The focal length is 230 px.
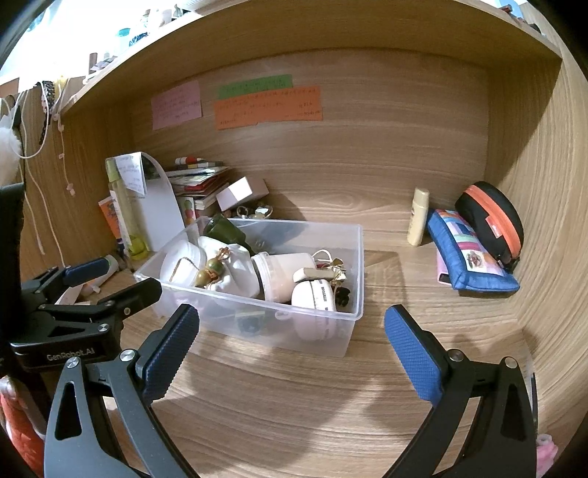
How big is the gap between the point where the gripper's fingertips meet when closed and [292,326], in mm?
75

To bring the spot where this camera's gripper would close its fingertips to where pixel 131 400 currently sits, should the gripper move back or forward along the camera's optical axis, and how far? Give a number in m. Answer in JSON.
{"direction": "back", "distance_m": 0.087}

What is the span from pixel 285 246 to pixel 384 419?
0.874 ft

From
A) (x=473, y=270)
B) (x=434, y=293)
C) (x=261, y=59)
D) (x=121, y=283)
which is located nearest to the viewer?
(x=473, y=270)

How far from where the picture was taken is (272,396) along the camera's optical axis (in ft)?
0.584

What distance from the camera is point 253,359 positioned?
0.216m

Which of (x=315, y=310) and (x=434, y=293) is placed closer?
(x=315, y=310)

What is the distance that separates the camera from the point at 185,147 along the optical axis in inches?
16.74

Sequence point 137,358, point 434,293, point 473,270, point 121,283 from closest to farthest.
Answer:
point 137,358 < point 473,270 < point 434,293 < point 121,283

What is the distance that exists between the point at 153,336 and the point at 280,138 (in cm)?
38.2

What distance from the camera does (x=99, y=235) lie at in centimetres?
37.5

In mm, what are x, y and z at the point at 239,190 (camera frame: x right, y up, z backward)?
(-85, 92, -371)

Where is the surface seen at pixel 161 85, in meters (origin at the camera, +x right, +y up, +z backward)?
(-0.276, 0.342, -0.337)

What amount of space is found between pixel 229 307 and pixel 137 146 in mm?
513

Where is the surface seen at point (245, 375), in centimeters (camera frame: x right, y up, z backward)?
(-4.5, -13.1, -19.9)

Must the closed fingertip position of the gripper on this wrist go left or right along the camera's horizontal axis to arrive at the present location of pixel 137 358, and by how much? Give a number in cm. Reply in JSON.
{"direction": "left", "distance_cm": 5.7}

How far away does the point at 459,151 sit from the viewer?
0.969 ft

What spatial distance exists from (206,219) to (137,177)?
0.454ft

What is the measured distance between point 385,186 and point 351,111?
14.5 centimetres

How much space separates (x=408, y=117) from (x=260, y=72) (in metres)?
0.268

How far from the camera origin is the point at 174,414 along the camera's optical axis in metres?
0.153

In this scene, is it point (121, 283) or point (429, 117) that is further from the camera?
point (121, 283)

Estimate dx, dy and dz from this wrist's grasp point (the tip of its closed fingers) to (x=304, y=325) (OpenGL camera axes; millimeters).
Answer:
(11, -34, -61)

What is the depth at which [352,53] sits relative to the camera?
0.866ft

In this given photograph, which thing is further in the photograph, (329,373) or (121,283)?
(121,283)

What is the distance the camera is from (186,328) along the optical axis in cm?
9.1

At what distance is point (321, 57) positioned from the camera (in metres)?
0.281
